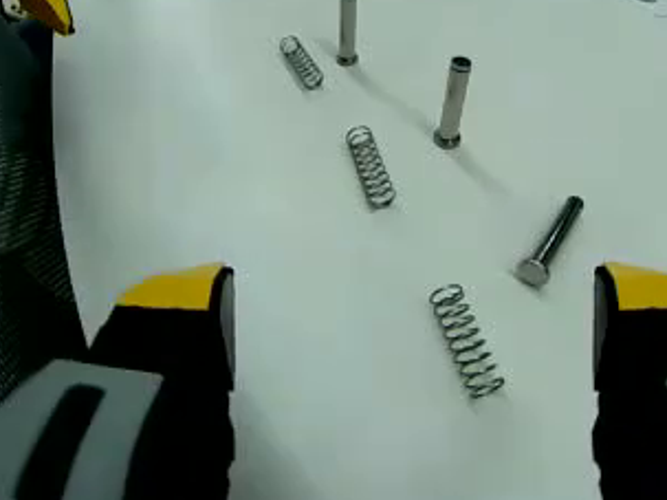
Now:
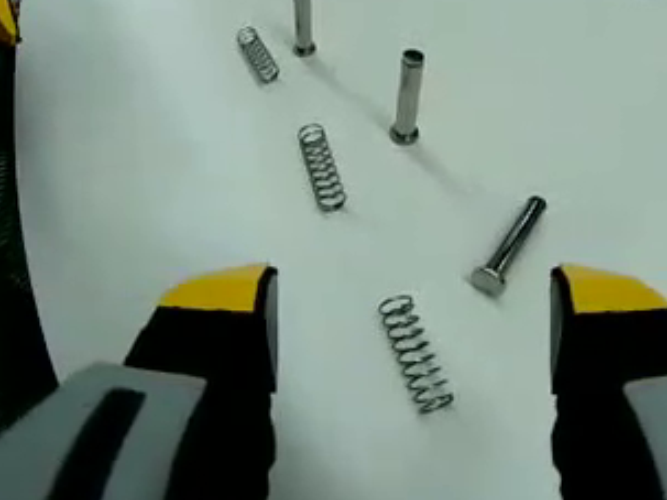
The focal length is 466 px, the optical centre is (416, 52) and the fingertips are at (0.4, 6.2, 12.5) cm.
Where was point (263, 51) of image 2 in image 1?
[306, 59]
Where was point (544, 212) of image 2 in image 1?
[582, 211]
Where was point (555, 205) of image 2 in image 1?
[588, 205]
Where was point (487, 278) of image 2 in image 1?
[533, 271]
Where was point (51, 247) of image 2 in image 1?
[89, 241]
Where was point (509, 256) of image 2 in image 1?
[551, 252]
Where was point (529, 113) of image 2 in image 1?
[561, 122]
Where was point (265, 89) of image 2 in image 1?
[309, 94]
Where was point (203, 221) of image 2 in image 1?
[247, 219]
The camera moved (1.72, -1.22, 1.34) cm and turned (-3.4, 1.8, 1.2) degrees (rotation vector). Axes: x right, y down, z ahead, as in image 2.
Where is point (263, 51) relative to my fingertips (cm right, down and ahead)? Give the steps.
Same point in image 1: (306, 59)
Lens distortion: too large to triangulate
Depth by eye ≈ 30.8 cm
Right of the camera ≈ -10.5 cm
Down from the camera ≈ 0.0 cm
From the fingertips = (right, down, depth) − fingertips = (-10.5, 0.0, 30.8) − (0.4, 6.2, 12.5) = (-10.9, -6.2, 18.3) cm
Between the fingers? no
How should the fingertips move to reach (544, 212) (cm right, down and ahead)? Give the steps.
Same point in image 1: (582, 211)
Lens distortion: too large to triangulate
Depth by eye ≈ 23.1 cm
Right of the camera ≈ 6.8 cm
Down from the camera ≈ 8.5 cm
From the fingertips = (right, down, depth) − fingertips = (6.8, 8.5, 23.1) − (0.4, 6.2, 12.5) = (6.4, 2.3, 10.6) cm
Between the fingers? no
